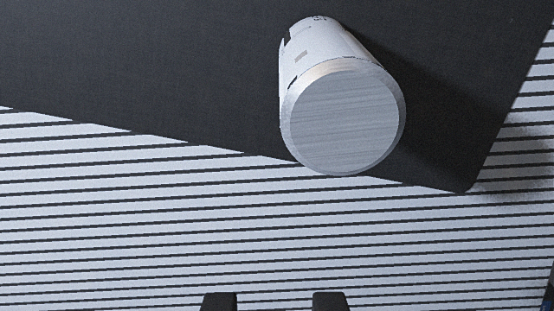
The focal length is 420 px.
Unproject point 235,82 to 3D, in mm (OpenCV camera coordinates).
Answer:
(-30, -53, 301)

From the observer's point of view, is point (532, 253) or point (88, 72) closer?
point (88, 72)

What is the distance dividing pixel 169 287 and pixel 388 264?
203 millimetres

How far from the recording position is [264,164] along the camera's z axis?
33.2cm

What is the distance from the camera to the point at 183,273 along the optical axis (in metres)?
0.38

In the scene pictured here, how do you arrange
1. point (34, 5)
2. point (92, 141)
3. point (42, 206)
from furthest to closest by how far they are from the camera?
1. point (42, 206)
2. point (92, 141)
3. point (34, 5)

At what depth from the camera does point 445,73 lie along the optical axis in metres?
0.30

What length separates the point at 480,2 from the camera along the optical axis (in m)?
0.28

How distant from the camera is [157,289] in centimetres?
38.9

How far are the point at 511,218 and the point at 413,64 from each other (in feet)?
0.55

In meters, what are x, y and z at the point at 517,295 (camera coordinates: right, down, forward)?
(0.226, 0.132, 0.392)

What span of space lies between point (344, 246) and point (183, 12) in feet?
0.76

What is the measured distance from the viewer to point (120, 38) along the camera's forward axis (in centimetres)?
28.8

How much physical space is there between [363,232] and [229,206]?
118mm

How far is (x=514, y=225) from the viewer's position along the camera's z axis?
1.173 ft

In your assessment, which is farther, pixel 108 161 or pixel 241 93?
pixel 108 161

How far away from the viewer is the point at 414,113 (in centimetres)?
31.2
